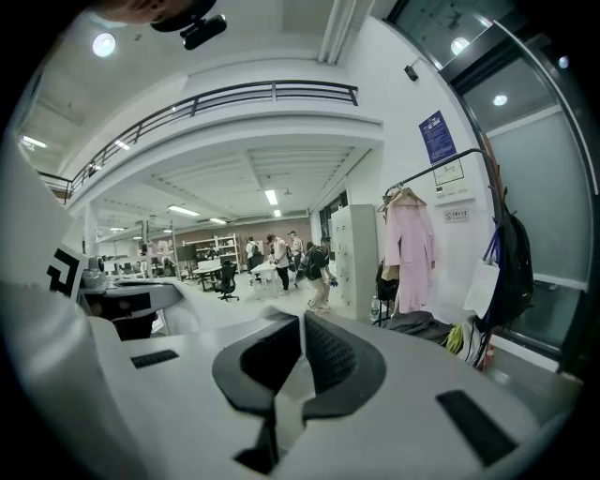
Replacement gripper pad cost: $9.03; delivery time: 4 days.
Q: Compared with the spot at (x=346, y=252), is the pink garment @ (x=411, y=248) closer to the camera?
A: Yes
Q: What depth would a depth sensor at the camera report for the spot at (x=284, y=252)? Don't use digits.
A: Three hundred sixty centimetres
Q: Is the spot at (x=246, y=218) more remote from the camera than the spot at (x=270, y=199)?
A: Yes
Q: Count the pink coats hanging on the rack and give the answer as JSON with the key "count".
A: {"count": 1}
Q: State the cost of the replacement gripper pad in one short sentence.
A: The replacement gripper pad costs $9.03.
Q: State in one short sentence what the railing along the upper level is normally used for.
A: It is used to keep people from falling off the upper level.
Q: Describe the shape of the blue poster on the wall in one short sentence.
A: The blue poster is rectangular.
